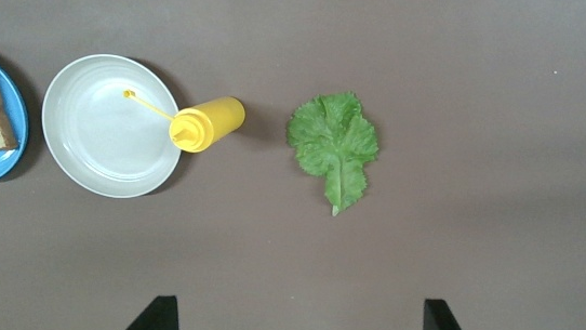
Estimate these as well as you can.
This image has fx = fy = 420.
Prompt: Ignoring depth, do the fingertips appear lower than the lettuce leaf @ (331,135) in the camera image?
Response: yes

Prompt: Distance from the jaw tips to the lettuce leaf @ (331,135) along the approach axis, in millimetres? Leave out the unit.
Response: 409

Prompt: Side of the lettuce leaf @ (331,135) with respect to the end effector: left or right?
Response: right

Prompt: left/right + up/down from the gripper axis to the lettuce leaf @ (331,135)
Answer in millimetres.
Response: right: 13 and up: 41

